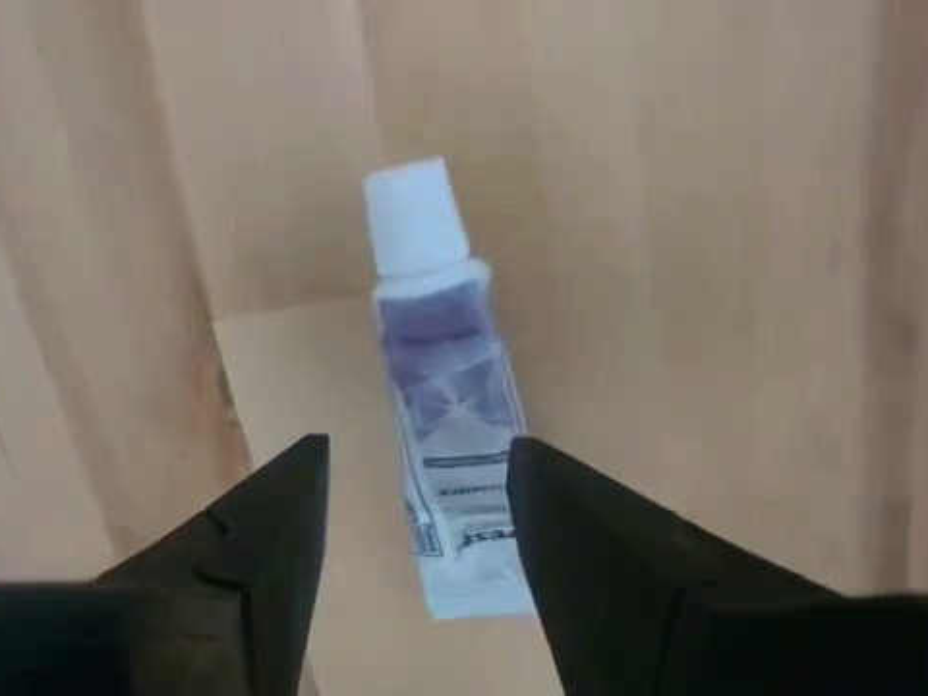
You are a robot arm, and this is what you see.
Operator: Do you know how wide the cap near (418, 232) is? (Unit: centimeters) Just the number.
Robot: 1.6
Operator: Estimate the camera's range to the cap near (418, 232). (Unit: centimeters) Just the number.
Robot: 11.2
